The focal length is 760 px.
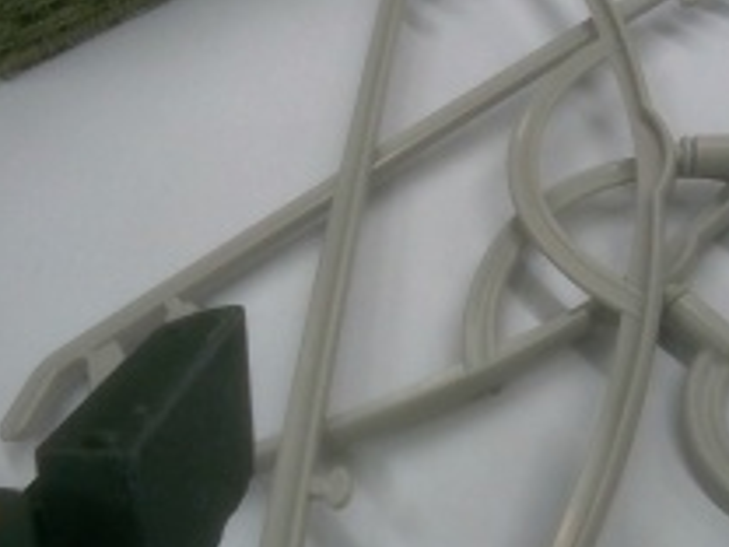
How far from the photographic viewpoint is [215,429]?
3.58 inches

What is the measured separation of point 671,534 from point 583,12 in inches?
8.91

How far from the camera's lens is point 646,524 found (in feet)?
0.615

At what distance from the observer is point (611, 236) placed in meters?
0.247

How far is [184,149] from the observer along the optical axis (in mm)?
308

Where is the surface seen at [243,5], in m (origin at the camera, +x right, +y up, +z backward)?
(-0.055, 0.125, -0.365)

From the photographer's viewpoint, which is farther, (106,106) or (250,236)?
(106,106)

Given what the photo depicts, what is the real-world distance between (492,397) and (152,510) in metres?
0.155

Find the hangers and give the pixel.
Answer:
[636,233]

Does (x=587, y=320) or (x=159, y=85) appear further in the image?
(x=159, y=85)

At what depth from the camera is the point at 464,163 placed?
10.94 inches

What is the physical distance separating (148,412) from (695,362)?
17.5 cm

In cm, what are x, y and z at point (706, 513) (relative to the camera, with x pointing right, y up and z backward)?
(8.8, -6.2, -18.6)

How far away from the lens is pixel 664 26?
0.309 meters

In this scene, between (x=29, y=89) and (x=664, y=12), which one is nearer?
(x=664, y=12)

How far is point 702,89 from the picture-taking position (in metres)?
0.282

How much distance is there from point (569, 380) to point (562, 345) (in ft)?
0.035

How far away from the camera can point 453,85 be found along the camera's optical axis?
306 mm
